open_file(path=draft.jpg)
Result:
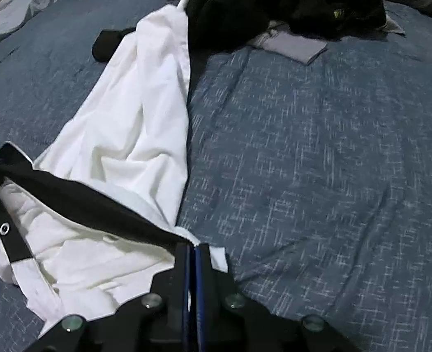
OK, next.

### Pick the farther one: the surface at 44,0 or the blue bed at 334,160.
the surface at 44,0

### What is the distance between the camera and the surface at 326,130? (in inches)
approximately 9.5 inches

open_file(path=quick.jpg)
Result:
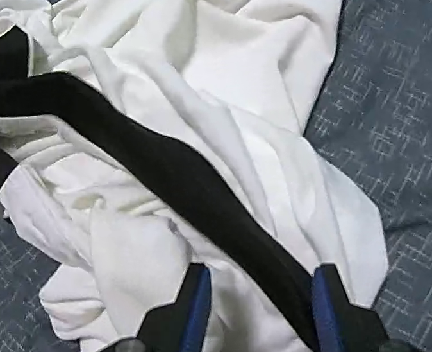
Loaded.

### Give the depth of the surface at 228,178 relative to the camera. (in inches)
approximately 5.9 inches

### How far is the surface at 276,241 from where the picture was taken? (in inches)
approximately 5.3 inches

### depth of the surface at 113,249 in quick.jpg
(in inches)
approximately 5.8 inches

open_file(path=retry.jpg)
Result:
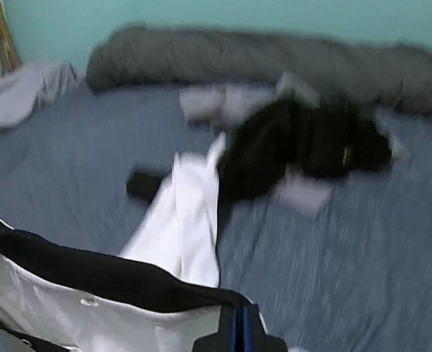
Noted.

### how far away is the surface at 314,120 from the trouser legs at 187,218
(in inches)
approximately 12.0 inches

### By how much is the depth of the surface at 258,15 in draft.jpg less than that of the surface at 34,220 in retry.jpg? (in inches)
7.9 inches

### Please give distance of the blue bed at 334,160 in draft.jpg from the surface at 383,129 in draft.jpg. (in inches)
approximately 3.3 inches

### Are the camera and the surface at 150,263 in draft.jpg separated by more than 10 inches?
nope

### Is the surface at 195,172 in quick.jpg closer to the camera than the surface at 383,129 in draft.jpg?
yep

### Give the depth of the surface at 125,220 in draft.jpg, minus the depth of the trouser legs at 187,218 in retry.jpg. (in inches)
-10.2 inches

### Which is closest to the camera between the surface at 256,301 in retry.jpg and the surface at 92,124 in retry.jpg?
the surface at 256,301 in retry.jpg

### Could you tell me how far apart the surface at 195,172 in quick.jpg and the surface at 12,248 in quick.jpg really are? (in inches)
approximately 4.7 inches

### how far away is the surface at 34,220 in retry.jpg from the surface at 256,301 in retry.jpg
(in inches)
approximately 18.9 inches

